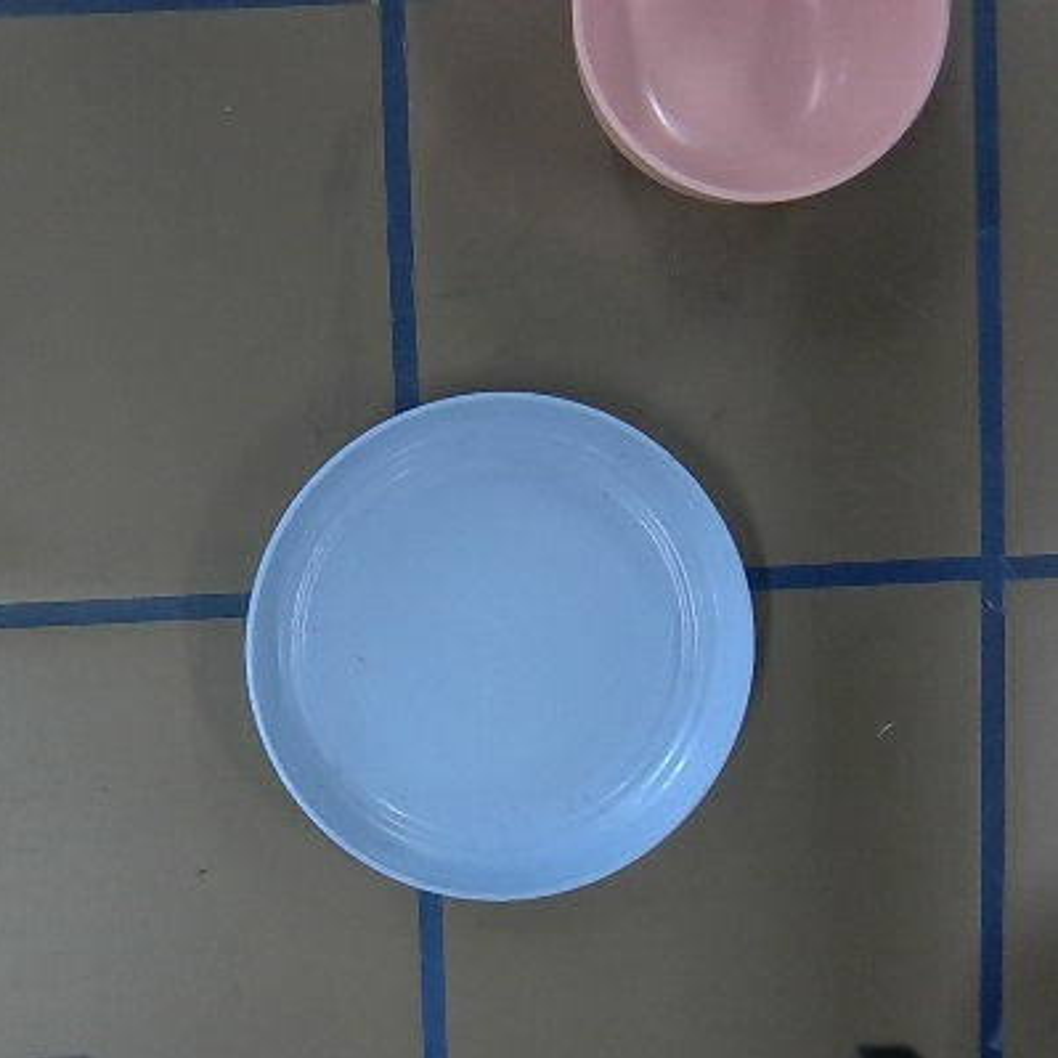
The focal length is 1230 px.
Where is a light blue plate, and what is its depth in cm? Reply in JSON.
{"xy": [499, 648], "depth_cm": 50.2}
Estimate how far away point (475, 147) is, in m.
0.490
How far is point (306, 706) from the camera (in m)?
0.499
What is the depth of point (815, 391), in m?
0.502
